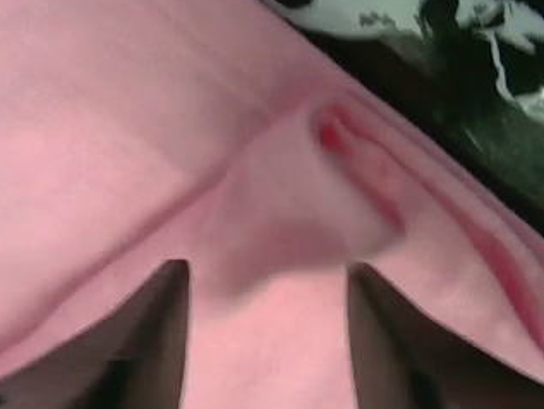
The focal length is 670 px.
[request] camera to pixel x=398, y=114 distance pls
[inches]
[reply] about 5.3in
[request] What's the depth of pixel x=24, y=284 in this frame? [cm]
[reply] about 24.5cm
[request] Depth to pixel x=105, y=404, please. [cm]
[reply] about 7.5cm
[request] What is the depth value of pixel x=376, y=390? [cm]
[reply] about 10.3cm
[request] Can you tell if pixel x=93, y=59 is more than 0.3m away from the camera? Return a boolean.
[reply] false
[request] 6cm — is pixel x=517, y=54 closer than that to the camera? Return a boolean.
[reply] false
